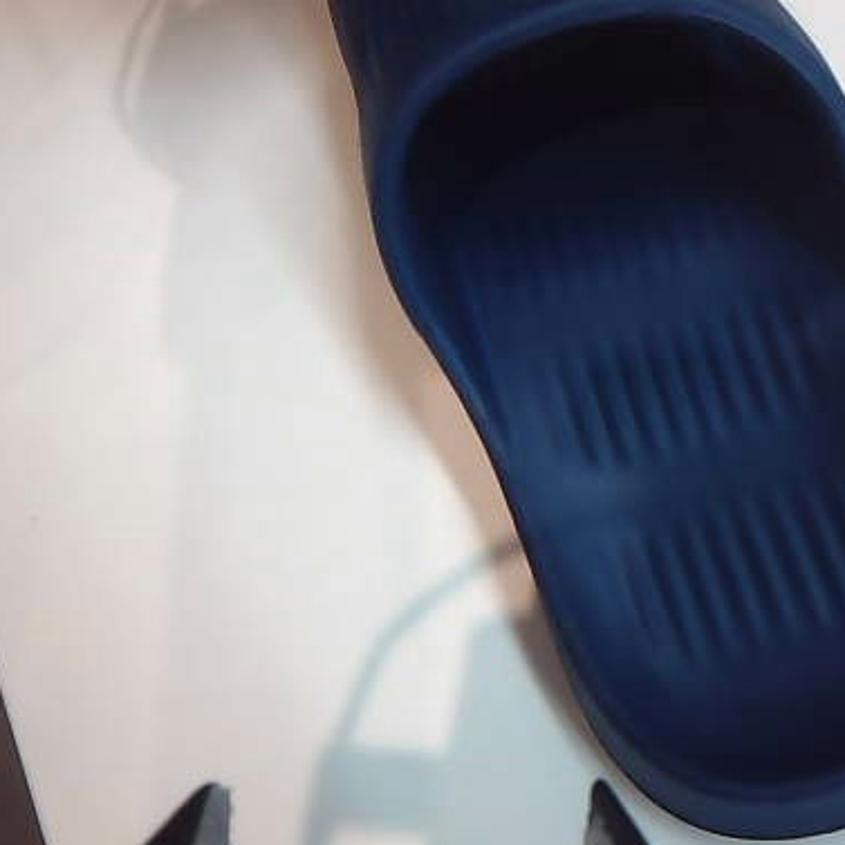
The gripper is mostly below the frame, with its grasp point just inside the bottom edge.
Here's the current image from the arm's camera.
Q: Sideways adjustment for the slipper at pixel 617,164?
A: 1.3 inches to the right
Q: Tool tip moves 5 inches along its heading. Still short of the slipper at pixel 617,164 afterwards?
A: yes
